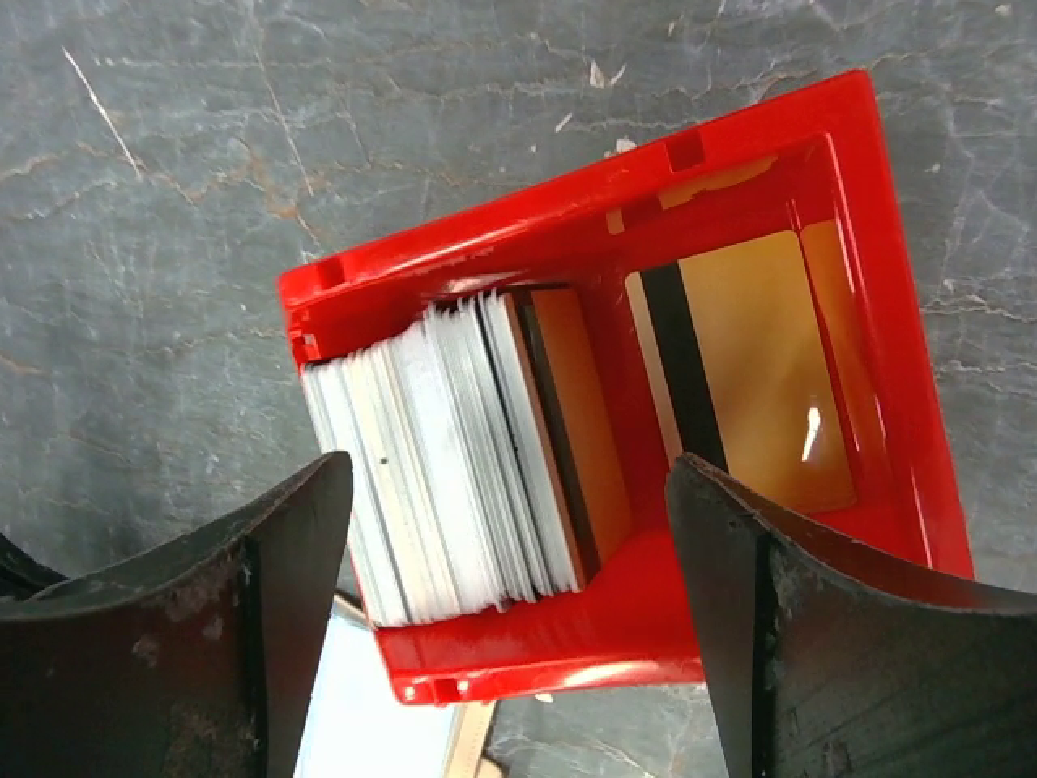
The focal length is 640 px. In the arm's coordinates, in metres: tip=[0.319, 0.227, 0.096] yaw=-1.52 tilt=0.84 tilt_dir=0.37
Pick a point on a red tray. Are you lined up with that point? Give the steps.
Red tray: pixel (725, 153)
Spot straight below the gripper: (533, 449)
Error right in the image ~ 0.047 m
Error up in the image ~ 0.067 m
Image right, in the arm's axes = (cos(yaw), sin(yaw)) = (cos(-1.52), sin(-1.52)) = (0.051, -0.999)
Image up, in the arm's axes = (-sin(yaw), cos(yaw)) = (0.999, 0.051)
Move = error right * image right + error up * image up = 0.047 * (0.051, -0.999) + 0.067 * (0.999, 0.051) = (0.069, -0.044) m
Goal = tip + move = (0.319, 0.227) + (0.069, -0.044) = (0.388, 0.183) m
Distance to move = sqrt(0.069**2 + (-0.044)**2) = 0.082 m
Lined up (within 0.02 m)? 0.082 >= 0.02, so no
